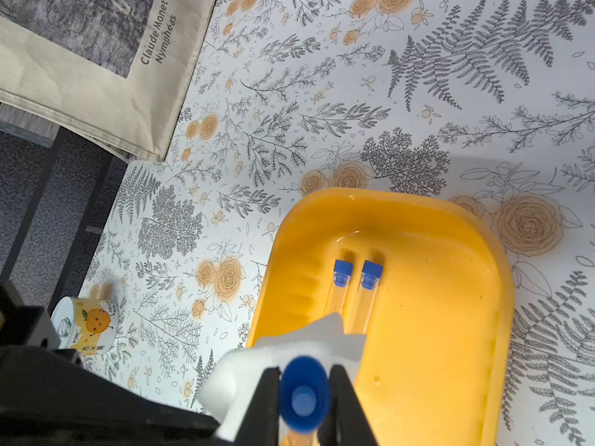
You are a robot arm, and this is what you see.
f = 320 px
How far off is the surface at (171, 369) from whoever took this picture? 39.9 cm.
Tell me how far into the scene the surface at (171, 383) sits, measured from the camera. 39.3 cm.
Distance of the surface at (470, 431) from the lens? 21.4 cm.
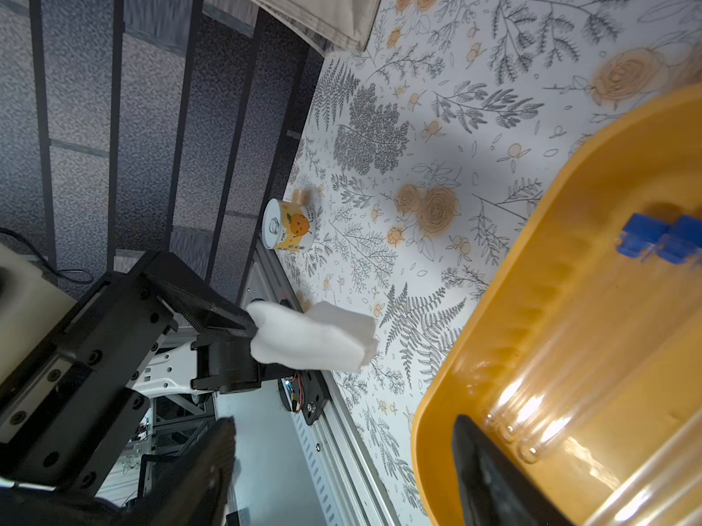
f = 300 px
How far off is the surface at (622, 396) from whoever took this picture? 16.8 cm.
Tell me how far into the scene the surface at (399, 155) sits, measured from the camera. 33.1 cm.
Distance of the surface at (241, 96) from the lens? 52.4 cm.
